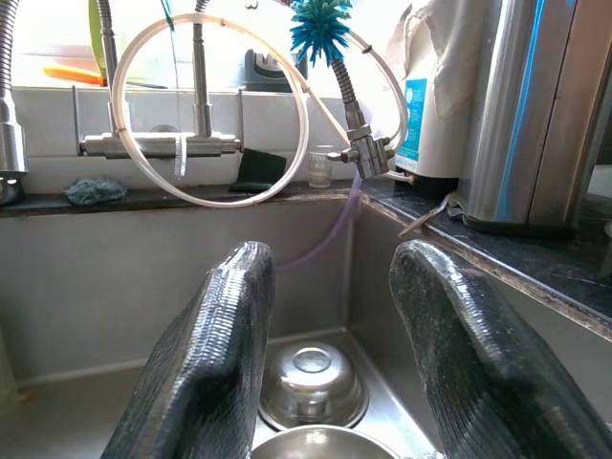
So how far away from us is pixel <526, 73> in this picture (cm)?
34.1 centimeters
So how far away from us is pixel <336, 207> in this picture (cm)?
54.3 centimeters
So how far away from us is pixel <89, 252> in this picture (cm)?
46.1 centimeters
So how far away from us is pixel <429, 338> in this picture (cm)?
7.8 centimeters
